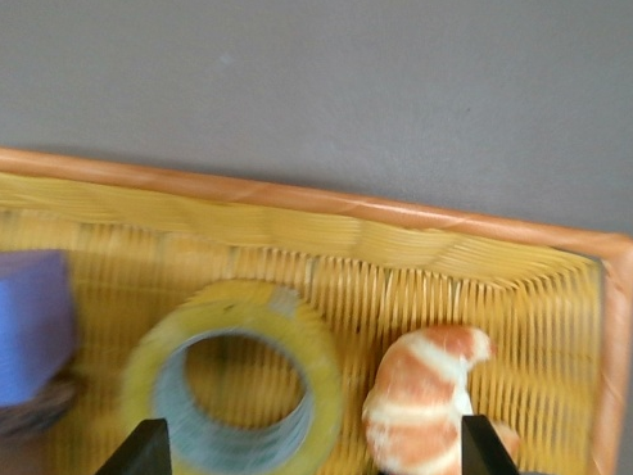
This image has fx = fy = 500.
I'm teleoperating. How do I nudge the gripper in its own frame to get to the tape located at (225, 465)? Use a full sentence.
To touch the tape located at (225, 465), the robot must shift its gripper 5.5 centimetres to the left, 7.0 centimetres down and 9.3 centimetres forward.
Tell me the sideways offset of the yellow basket located at (148, 235) relative to the end effector. Use a full sentence.
Lining my fingers up with the yellow basket located at (148, 235) takes a sideways move of 10.1 centimetres to the left.
What forward distance along the approach axis separates the fingertips from the yellow basket located at (148, 235)? Use a full sentence.
Along the gripper's pointing direction, the yellow basket located at (148, 235) lies ahead of the fingertips by 12.1 centimetres.
how much up/down does the arm need to go, in the tool frame, to face the yellow basket located at (148, 235) straight on
Use a full sentence.
In the gripper frame, the vertical correction needed to align with the yellow basket located at (148, 235) is 5.1 centimetres up.
